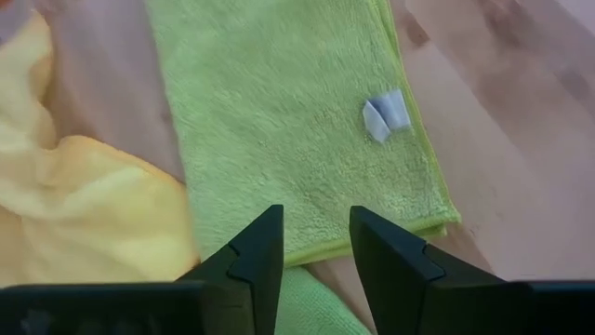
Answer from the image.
the spot at pixel [580, 117] vs the spot at pixel [272, 281] closest ... spot at pixel [272, 281]
the spot at pixel [577, 85] vs the spot at pixel [189, 160] closest ... spot at pixel [577, 85]
the spot at pixel [545, 127] vs the spot at pixel [298, 25] closest ... spot at pixel [545, 127]
the white tag located at [386, 113] vs the spot at pixel [269, 276] closest ... spot at pixel [269, 276]
est. distance the spot at pixel [577, 85] to the white tag located at [386, 113] (cm) ... 9
